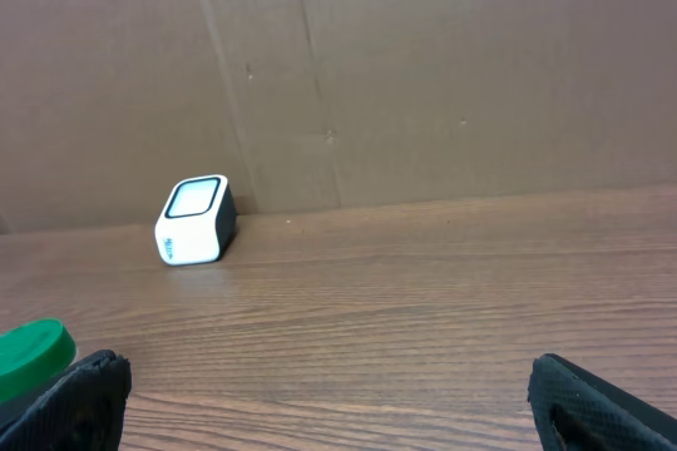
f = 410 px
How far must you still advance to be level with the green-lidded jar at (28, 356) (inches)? roughly 6.1 in
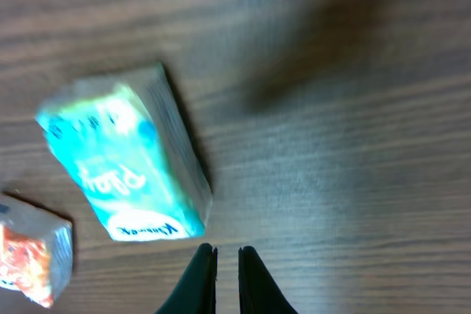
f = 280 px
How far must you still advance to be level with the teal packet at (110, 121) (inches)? roughly 0.7 in
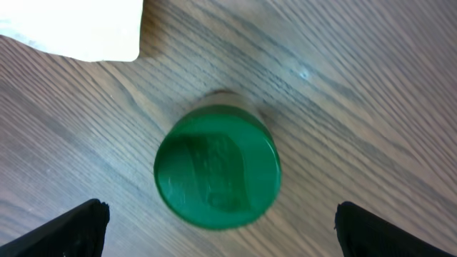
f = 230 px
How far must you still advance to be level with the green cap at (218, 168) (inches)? roughly 0.9 in
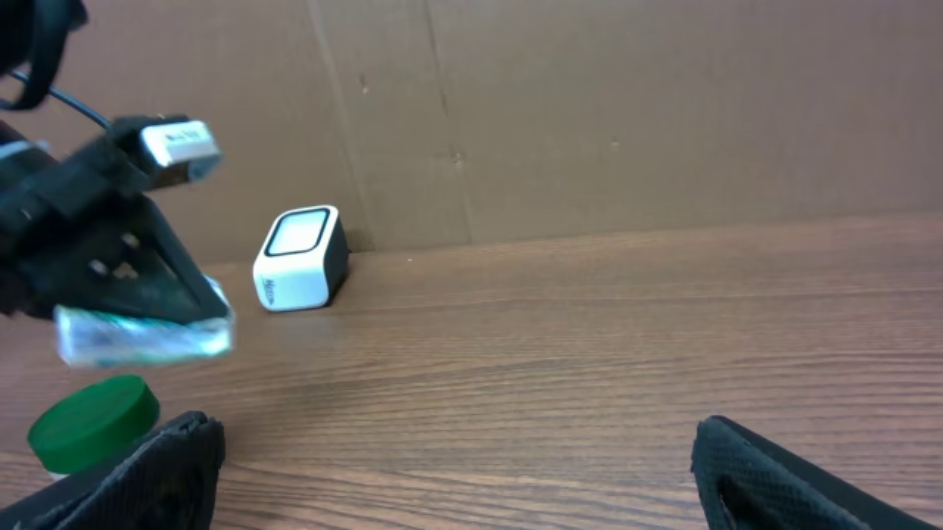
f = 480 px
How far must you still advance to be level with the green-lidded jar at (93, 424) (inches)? roughly 6.0 in
